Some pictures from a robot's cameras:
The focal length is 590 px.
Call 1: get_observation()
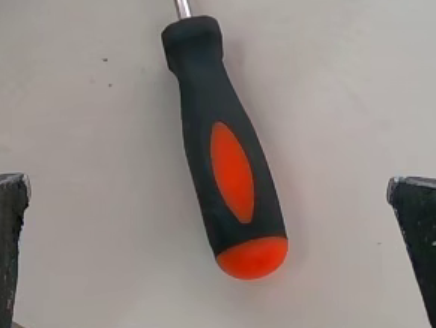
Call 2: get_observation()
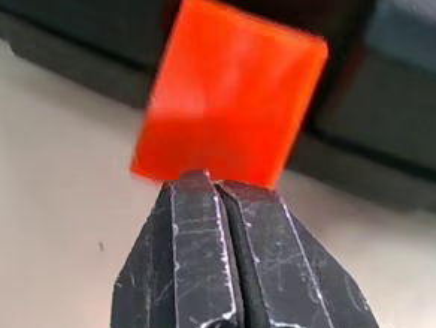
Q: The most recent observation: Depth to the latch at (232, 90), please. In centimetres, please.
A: 10.2 cm.
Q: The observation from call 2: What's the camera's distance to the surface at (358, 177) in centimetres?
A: 14.5 cm.
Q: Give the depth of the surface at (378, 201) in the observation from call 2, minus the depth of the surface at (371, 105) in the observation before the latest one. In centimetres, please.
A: -5.7 cm.
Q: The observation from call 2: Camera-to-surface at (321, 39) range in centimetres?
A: 11.6 cm.
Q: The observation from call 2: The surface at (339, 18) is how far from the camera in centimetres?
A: 11.2 cm.
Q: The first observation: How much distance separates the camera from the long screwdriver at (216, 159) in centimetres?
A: 18.9 cm.
